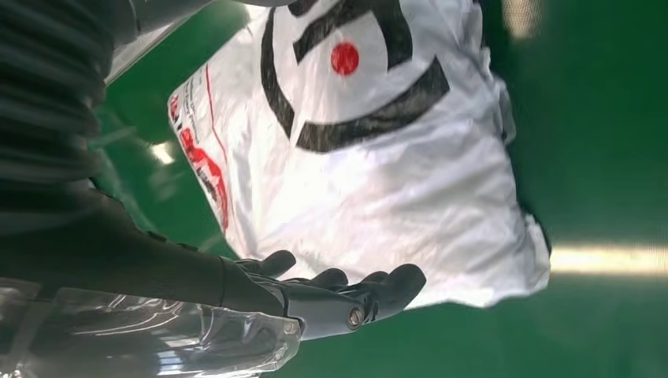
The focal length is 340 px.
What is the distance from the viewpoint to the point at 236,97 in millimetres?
396

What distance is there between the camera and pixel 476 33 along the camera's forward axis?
0.24 metres

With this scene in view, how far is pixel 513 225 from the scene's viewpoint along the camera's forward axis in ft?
0.82
